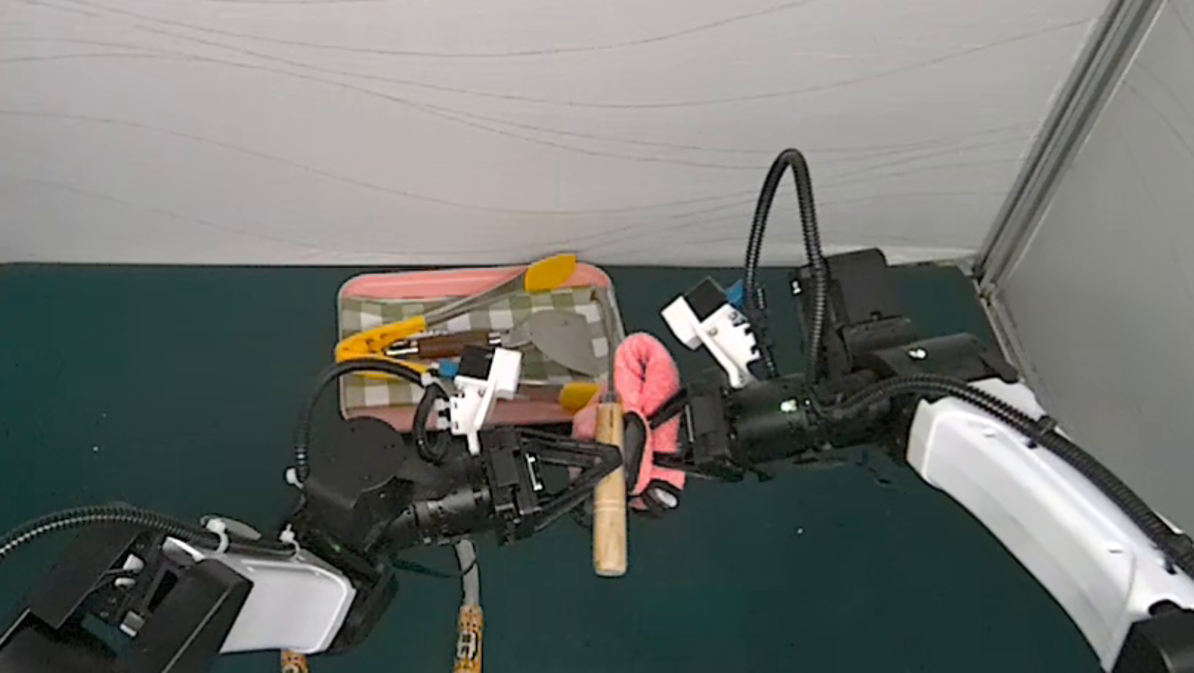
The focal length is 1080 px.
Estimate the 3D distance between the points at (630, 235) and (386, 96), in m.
0.338
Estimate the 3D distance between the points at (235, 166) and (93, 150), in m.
0.152
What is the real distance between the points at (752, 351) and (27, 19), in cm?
72.7
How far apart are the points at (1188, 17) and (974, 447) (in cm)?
65.5
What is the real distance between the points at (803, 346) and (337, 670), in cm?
47.1
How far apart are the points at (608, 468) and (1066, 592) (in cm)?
32.1
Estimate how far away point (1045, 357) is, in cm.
121.2
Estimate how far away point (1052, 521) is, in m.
0.538
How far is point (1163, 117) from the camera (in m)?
0.997
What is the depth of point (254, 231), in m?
1.222
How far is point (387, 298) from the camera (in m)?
1.196
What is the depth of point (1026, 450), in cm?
57.2
